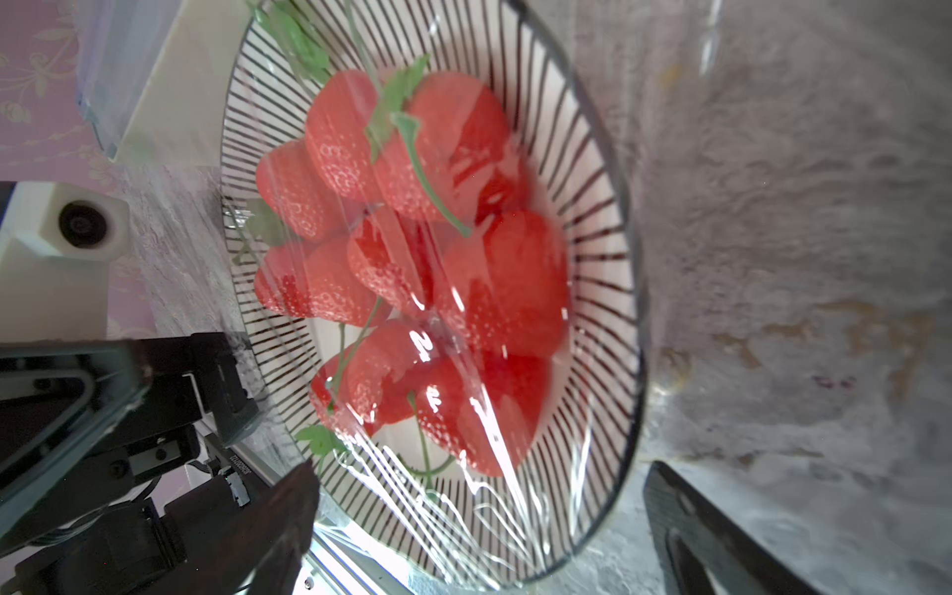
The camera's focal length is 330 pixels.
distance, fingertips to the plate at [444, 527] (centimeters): 5
